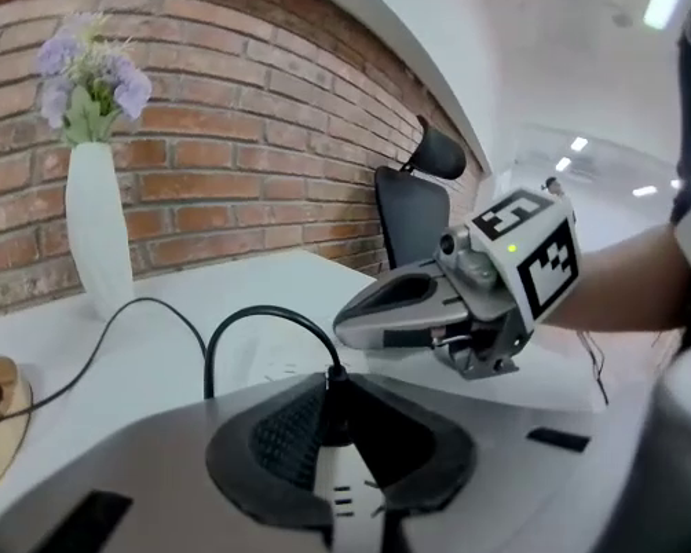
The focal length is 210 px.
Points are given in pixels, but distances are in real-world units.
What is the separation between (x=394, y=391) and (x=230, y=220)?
1.407 ft

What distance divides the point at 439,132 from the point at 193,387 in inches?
33.68

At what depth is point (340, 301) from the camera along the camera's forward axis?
314 millimetres

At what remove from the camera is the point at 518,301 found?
0.354 feet

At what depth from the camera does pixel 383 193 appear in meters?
0.563

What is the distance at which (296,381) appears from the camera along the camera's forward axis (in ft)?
0.301

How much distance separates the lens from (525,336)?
0.400 feet

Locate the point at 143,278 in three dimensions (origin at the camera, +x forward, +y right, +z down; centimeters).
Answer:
(28.6, -36.6, 0.6)

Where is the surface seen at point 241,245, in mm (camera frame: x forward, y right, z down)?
(420, -226, -67)

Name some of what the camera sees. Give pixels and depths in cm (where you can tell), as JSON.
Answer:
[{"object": "cord", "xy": [258, 311]}, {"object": "plug", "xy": [332, 392], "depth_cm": 10.3}]

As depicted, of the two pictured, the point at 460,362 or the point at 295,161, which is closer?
the point at 460,362

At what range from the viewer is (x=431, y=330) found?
5.54 inches

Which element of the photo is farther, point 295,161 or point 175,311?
point 295,161

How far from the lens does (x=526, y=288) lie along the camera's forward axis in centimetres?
10.4

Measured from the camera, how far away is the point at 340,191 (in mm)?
585

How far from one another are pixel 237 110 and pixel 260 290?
35.3 cm

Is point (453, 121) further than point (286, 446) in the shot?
Yes

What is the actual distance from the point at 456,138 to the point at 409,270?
1.499 metres
